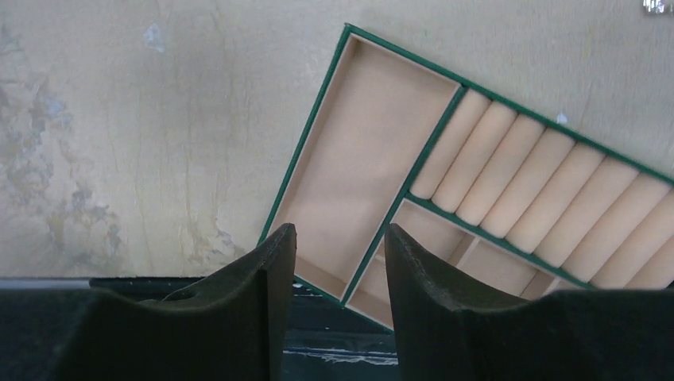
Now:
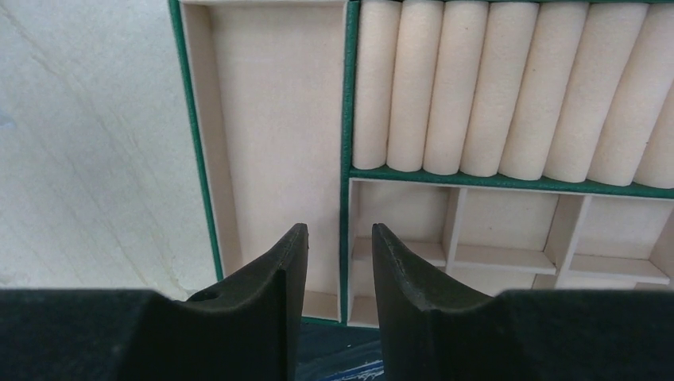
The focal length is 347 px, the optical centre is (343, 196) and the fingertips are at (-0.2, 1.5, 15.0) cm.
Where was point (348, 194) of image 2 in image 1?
[397, 209]
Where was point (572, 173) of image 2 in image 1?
[553, 259]
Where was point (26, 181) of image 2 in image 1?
[144, 93]
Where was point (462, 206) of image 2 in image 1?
[470, 251]
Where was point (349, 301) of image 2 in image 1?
[355, 288]
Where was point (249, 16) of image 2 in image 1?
[384, 60]
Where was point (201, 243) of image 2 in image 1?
[254, 198]
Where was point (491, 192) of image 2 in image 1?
[494, 249]
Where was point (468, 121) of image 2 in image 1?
[501, 193]
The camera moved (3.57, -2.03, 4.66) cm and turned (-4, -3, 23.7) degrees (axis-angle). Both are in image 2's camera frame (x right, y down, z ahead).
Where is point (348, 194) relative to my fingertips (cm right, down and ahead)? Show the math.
In image 1: (397, 209)
Lens distortion: small
Corrected for the turn = (397, 209) rotated by (4, 3, -23.7) degrees = (411, 159)
Disparity in x = 411 - 348 = 63 px
Pixels from centre = 411 - 343 = 68 px
Depth = (focal length * move right - pixels from centre * move ahead) / disparity = (347 * 3.57 - 68 * 4.66) / 63 = (1238.79 - 316.88) / 63 = 921.91 / 63 = 14.6 cm
Right of the camera = (x - centre x) * depth / focal length = (348 - 343) * 14.6 / 347 = 0.2 cm
Down from the camera = (y - centre y) * depth / focal length = (194 - 196) * 14.6 / 347 = -0.1 cm
Offset = (right, down, depth) - fingertips = (0.2, -0.1, 14.6) - (-0.2, 1.5, 15.0) = (0.4, -1.6, -0.4) cm
Is that point where the fingertips would close? maybe
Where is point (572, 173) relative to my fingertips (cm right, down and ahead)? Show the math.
In image 1: (553, 259)
Lens distortion: small
Corrected for the turn = (553, 259) rotated by (4, 3, -23.7) degrees = (581, 141)
Disparity in y = 141 - 173 = -32 px
Pixels from centre = 141 - 196 = -55 px
Depth = (focal length * move down - pixels from centre * move ahead) / disparity = (347 * (-2.03) - (-55) * 4.66) / (-32) = (-704.41 - (-256.3)) / (-32) = -448.11 / (-32) = 14.0 cm
Right of the camera: about 9.4 cm
Down from the camera: about -0.9 cm
Offset = (right, down, depth) - fingertips = (9.4, -0.9, 14.0) - (-0.2, 1.5, 15.0) = (9.6, -2.4, -1.0) cm
Is that point where the fingertips would close? no
